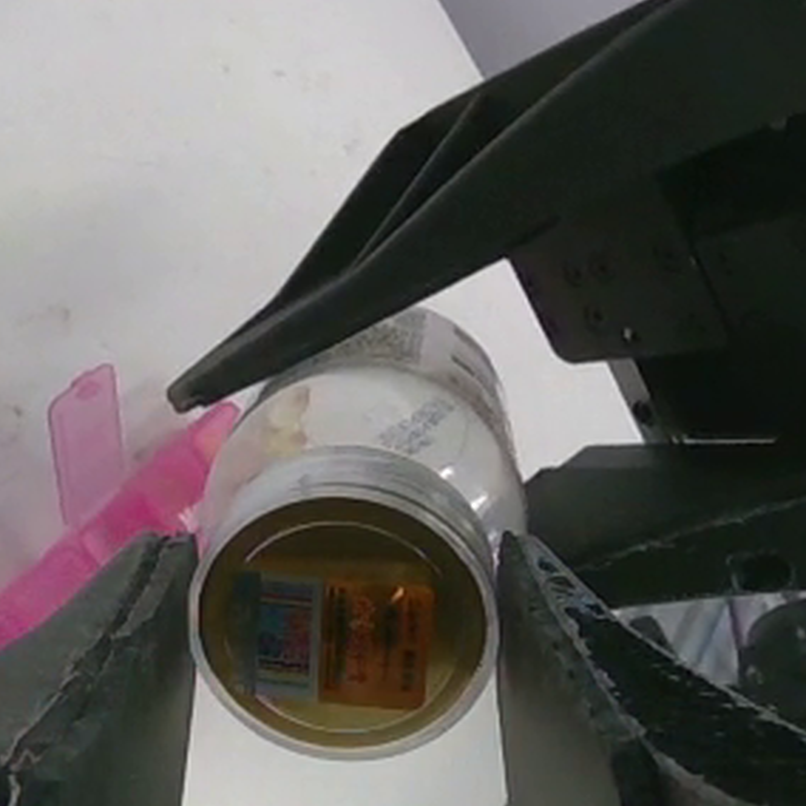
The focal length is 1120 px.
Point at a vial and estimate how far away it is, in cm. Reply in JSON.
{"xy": [361, 503], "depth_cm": 13.4}
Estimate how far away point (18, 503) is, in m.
0.314
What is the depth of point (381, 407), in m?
0.156
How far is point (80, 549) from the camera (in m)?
0.297
